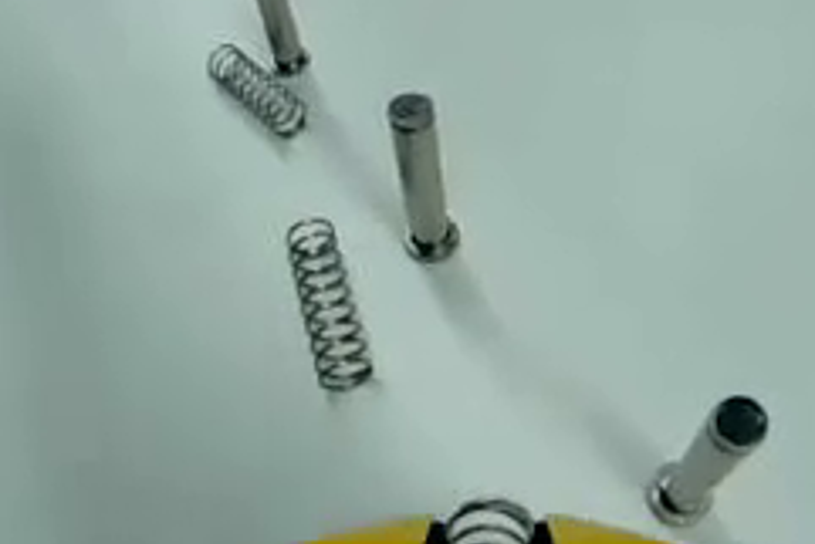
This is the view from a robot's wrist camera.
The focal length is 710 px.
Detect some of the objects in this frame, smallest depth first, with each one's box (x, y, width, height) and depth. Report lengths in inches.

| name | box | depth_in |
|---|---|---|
| metal pin | [646, 395, 122, 132] | 5.9 |
| metal pin | [389, 91, 71, 173] | 8.1 |

